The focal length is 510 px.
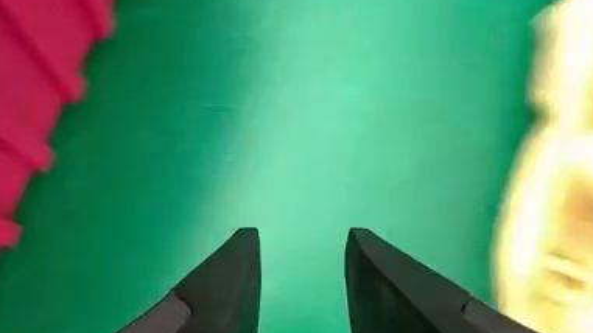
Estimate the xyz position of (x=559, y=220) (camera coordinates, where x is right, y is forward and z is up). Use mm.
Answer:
(89, 181, -18)

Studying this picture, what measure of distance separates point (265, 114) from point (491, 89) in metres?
0.09

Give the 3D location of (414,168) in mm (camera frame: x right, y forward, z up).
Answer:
(44, 199, -1)

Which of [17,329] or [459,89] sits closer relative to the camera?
[17,329]

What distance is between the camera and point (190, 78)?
0.20 meters

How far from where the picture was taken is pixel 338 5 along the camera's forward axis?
220 millimetres

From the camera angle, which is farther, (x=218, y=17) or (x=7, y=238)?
(x=218, y=17)

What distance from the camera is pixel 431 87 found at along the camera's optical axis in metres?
0.21

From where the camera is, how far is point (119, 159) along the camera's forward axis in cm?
19.2

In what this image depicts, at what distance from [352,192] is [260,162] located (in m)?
0.04

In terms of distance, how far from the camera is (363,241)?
98mm

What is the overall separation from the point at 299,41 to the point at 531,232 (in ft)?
0.37

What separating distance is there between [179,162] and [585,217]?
0.14 m

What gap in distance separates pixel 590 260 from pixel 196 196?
5.38 inches

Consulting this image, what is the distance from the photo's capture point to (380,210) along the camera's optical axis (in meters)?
0.19

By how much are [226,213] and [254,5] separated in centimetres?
9.3

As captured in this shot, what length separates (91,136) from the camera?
194 mm

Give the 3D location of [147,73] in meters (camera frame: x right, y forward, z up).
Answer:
(-0.062, 0.204, 0.038)

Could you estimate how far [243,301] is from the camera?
0.08 meters

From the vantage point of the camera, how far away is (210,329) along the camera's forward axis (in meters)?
0.06
